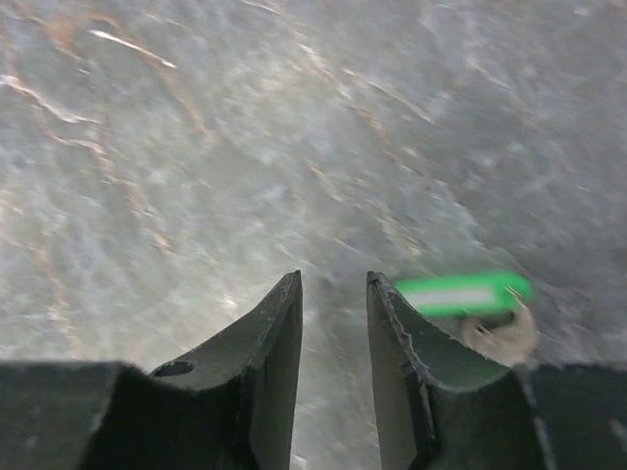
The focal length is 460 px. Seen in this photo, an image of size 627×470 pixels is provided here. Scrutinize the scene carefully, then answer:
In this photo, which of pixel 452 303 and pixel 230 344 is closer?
pixel 230 344

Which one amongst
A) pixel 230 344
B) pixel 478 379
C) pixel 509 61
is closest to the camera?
pixel 478 379

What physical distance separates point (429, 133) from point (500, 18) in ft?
0.149

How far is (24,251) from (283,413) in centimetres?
14.4

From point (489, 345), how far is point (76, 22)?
0.192 metres

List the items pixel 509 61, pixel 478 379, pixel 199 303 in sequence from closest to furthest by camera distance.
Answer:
1. pixel 478 379
2. pixel 509 61
3. pixel 199 303

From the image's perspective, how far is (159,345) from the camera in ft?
0.599

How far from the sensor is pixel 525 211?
15.7 centimetres

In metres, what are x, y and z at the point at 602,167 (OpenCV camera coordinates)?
(0.100, -0.023, 0.152)

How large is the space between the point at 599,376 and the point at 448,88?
0.464ft

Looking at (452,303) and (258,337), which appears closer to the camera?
(258,337)

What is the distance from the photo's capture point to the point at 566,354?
0.526 ft

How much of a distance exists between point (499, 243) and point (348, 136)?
6.6 cm

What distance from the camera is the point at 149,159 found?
17.5 centimetres

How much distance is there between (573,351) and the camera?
6.29 inches

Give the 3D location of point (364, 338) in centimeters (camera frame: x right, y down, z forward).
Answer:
(1.9, 3.8, 17.0)

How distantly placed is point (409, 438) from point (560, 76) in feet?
0.461

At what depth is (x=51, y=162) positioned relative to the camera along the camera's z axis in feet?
0.593

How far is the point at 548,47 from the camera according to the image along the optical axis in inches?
5.92

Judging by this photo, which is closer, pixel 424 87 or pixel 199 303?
pixel 424 87

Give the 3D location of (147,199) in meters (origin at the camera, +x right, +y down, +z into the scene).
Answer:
(-0.062, -0.013, 0.177)

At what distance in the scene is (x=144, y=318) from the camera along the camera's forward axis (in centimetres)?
18.2

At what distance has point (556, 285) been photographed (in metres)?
0.158
